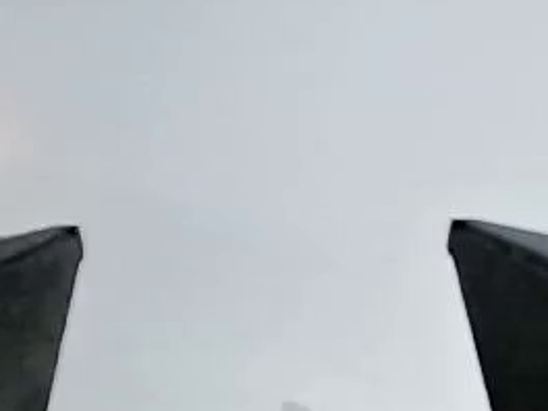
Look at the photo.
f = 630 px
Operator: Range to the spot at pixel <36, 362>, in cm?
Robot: 8.4 centimeters
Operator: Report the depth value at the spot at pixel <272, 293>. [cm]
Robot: 14.9 centimeters
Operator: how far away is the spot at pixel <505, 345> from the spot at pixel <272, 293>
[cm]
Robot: 7.1 centimeters
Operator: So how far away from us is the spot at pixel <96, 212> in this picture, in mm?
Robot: 153 millimeters
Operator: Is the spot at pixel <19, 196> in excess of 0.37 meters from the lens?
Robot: No
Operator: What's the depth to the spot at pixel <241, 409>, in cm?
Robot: 12.6 centimeters
